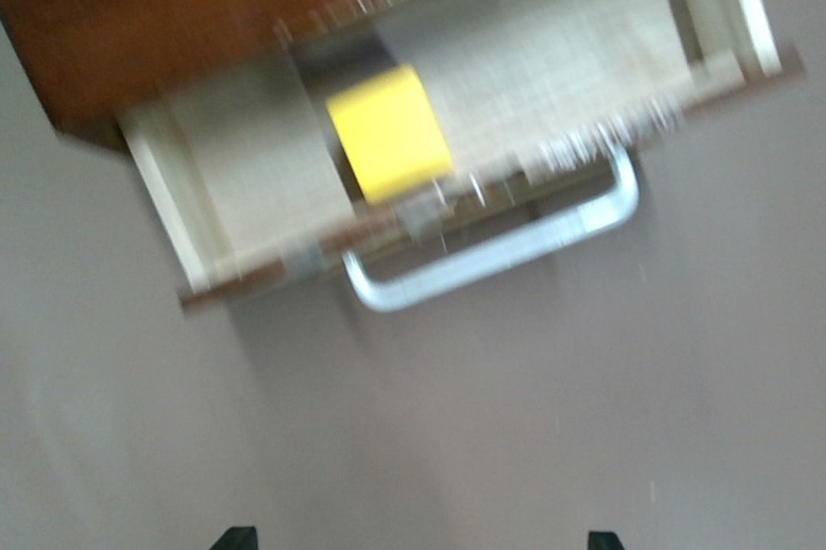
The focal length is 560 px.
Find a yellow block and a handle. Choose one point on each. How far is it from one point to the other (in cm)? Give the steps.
Yellow block: at (392, 139), depth: about 28.2 cm
Handle: at (601, 214), depth: about 36.9 cm
Offset across the image: about 12.7 cm
Depth offset = 36.9 - 28.2 = 8.7 cm
Total distance = sqrt(offset across the image^2 + depth offset^2) = sqrt(12.7^2 + 8.7^2) = 15.4 cm
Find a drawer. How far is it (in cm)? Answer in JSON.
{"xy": [543, 81], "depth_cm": 32.8}
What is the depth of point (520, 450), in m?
0.482
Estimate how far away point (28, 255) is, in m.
0.464
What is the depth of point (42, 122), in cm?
45.1
